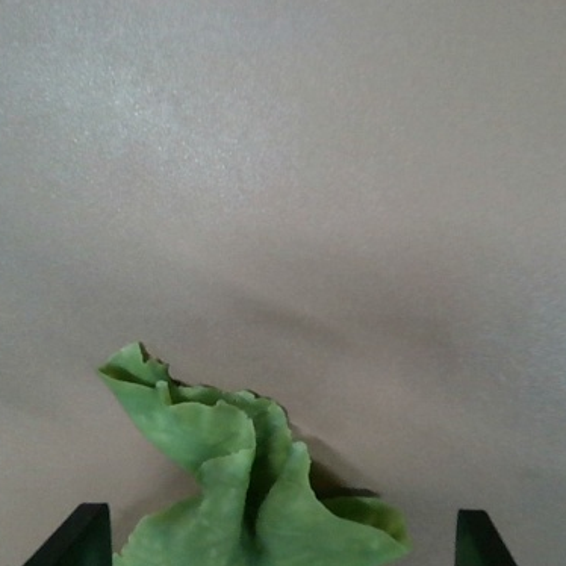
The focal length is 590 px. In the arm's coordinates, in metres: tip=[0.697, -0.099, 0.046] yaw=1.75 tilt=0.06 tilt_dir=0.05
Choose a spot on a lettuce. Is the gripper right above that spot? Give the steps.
Lettuce: pixel (241, 528)
Going straight down, the gripper lands at: (289, 498)
Gap right in the image ≈ -0.018 m
Gap up in the image ≈ -0.016 m
Image right, in the arm's axes = (cos(yaw), sin(yaw)) = (cos(1.75), sin(1.75)) = (-0.178, 0.984)
Image up, in the arm's axes = (-sin(yaw), cos(yaw)) = (-0.984, -0.178)
Move = gap right × image right + gap up × image up = -0.018 × (-0.178, 0.984) + (-0.016) × (-0.984, -0.178) = (0.019, -0.015) m
New position = tip + move = (0.697, -0.099) + (0.019, -0.015) = (0.716, -0.114) m
Distance to move = √(0.019² + (-0.015)²) = 0.024 m
Lined up (within 0.02 m)? 0.024 ≥ 0.02, so no
